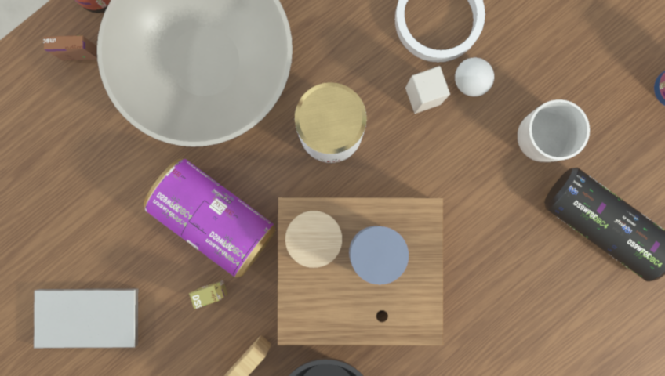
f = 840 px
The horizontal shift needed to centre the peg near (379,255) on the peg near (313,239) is 61 millimeters.
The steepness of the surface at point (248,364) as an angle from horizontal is 0°.
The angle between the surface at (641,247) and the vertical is 77°.
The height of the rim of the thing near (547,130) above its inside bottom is 59 millimeters.
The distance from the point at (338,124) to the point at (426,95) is 103 millimeters.
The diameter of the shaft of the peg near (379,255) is 51 millimeters.
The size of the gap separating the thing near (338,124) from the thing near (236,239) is 80 millimeters.
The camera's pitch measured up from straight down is 2°.
